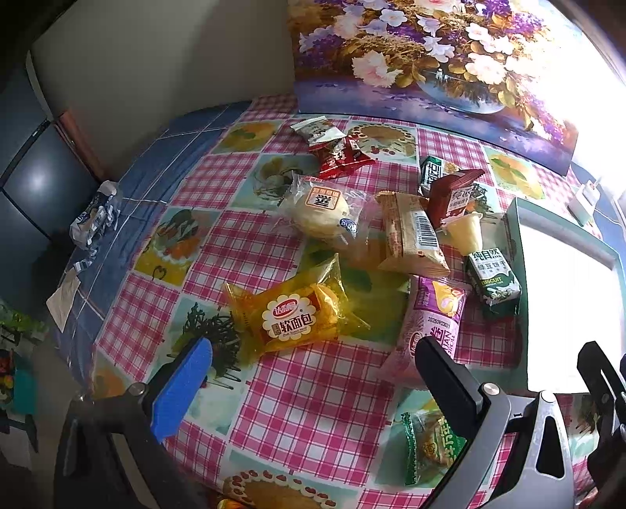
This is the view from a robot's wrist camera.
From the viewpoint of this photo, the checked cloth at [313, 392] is 18.5 cm away.
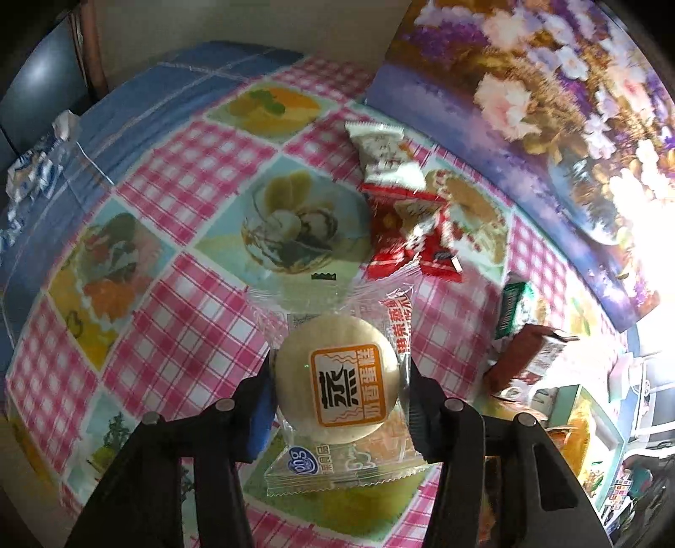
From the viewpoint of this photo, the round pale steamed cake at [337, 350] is 9.2 cm away.
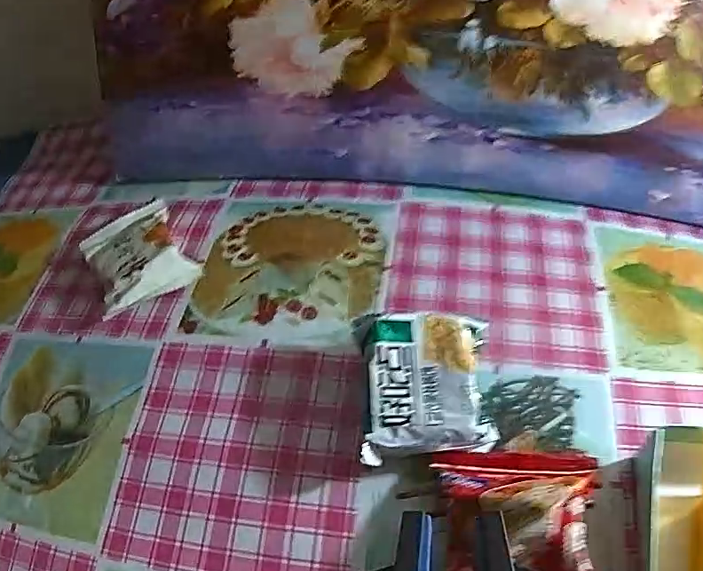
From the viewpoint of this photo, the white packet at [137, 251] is 32.3 cm away.
